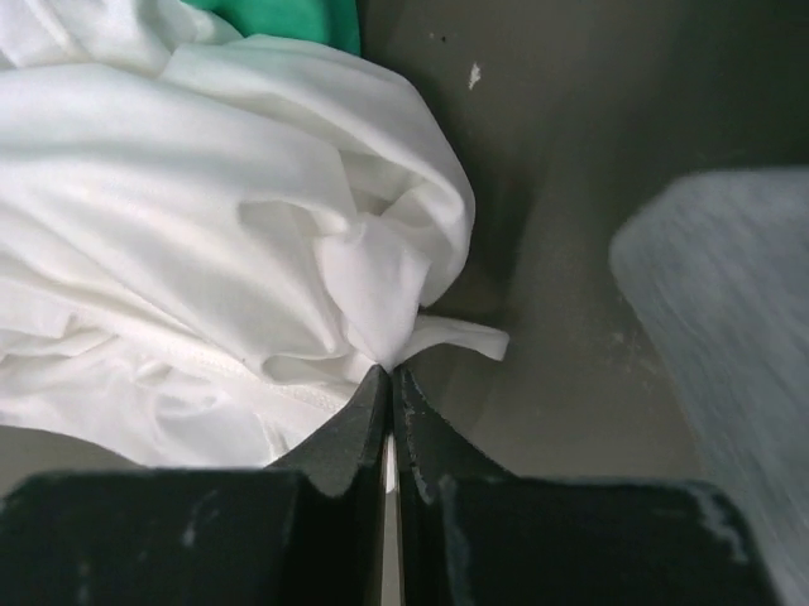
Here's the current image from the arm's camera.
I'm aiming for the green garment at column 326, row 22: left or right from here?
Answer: left
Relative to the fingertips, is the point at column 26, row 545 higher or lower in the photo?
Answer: lower
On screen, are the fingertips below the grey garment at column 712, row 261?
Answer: yes
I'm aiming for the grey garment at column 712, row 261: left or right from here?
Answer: right
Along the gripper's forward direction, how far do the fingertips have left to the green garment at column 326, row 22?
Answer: 6.4 centimetres
